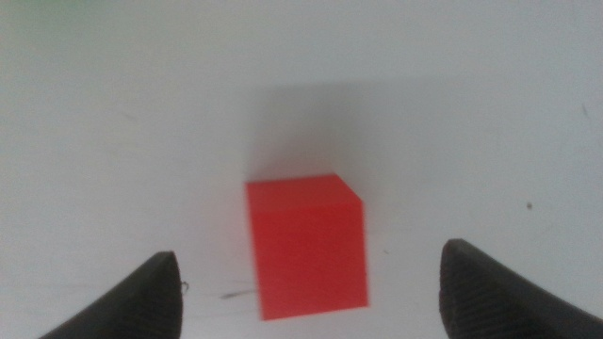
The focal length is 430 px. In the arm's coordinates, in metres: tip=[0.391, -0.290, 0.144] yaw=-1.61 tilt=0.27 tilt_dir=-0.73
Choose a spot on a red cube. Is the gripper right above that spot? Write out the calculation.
Red cube: at (306, 208)
Spot straight below the gripper: (293, 223)
Error right in the image ≈ 0.006 m
Error up in the image ≈ 0.005 m
Image right, in the arm's axes = (cos(yaw), sin(yaw)) = (cos(-1.61), sin(-1.61)) = (-0.039, -0.999)
Image up, in the arm's axes = (-sin(yaw), cos(yaw)) = (0.999, -0.039)
Move = error right × image right + error up × image up = 0.006 × (-0.039, -0.999) + 0.005 × (0.999, -0.039) = (0.005, -0.006) m
New position = tip + move = (0.391, -0.290) + (0.005, -0.006) = (0.396, -0.296) m
Distance to move = √(0.005² + (-0.006)²) = 0.008 m
Lined up (within 0.02 m)? 0.008 < 0.02, so yes
